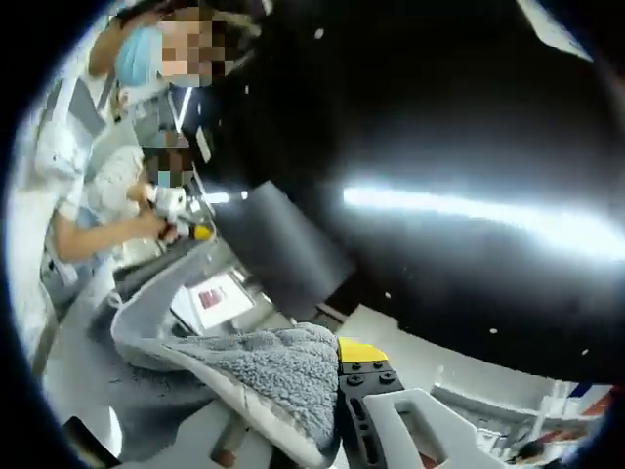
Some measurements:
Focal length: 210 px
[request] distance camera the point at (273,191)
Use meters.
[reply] 0.988 m.
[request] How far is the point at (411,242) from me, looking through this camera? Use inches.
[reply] 82.6 in.
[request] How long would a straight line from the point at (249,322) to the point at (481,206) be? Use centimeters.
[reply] 463.5 cm.
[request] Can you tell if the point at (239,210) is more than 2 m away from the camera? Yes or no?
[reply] No.
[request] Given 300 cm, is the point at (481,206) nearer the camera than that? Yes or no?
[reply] Yes.
